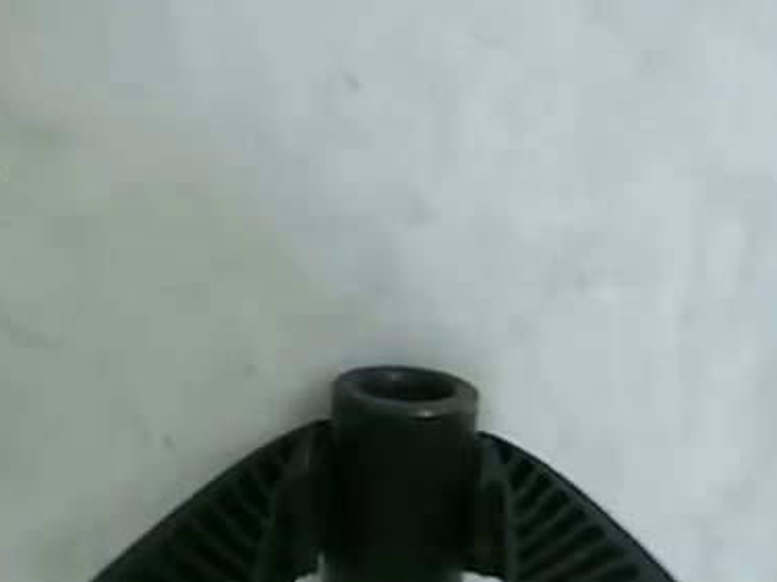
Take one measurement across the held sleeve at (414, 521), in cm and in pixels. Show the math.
True size ≈ 1.9 cm
Edge pixels: (318, 510), (475, 529)
Size in the image = √((475 - 318)² + (529 - 510)²) = 158 px
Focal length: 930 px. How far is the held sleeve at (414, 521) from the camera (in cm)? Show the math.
Depth = focal length · true size / size in the image = 930 · 1.9 / 158 = 11.2 cm
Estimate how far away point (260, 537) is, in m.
0.10
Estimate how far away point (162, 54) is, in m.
0.11
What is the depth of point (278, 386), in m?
0.12
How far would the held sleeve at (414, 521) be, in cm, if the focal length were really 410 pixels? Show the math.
Depth = focal length · true size / size in the image = 410 · 1.9 / 158 = 4.9 cm
